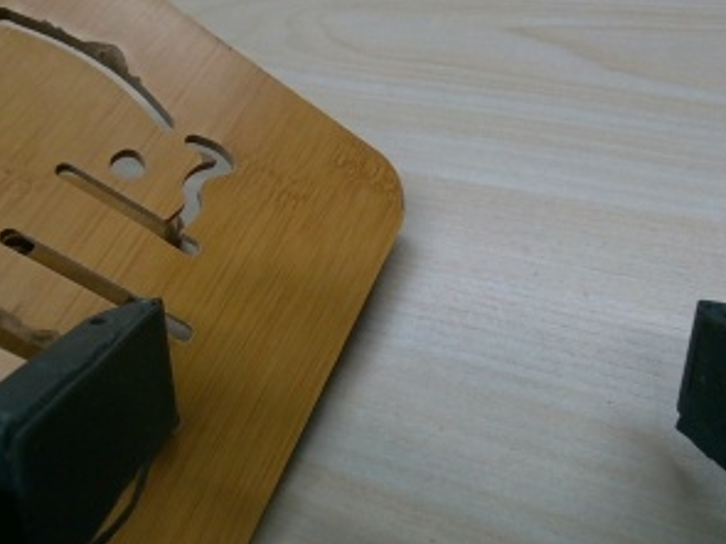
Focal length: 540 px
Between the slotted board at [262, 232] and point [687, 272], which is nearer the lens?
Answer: slotted board at [262, 232]
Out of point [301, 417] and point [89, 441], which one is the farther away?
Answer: point [301, 417]
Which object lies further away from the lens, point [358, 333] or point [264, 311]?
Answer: point [358, 333]
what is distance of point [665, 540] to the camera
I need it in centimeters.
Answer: 9.4
